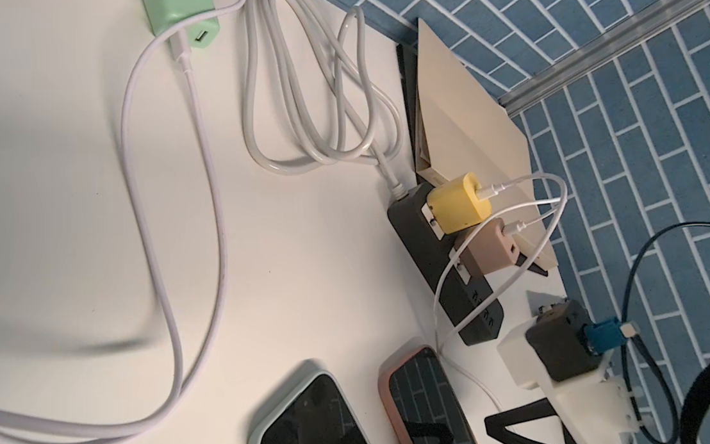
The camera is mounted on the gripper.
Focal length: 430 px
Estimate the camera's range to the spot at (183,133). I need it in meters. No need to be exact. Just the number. 0.28
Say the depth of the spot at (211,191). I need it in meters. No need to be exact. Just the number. 0.28
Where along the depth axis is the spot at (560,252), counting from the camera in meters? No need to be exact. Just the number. 0.76
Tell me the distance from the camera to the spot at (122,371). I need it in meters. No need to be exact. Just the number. 0.21
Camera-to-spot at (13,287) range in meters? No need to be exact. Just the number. 0.19
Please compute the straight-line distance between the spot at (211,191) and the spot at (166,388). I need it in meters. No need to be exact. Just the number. 0.12
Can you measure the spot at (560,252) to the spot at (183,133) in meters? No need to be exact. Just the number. 0.68
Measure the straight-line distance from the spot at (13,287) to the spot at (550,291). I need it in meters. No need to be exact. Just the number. 0.65
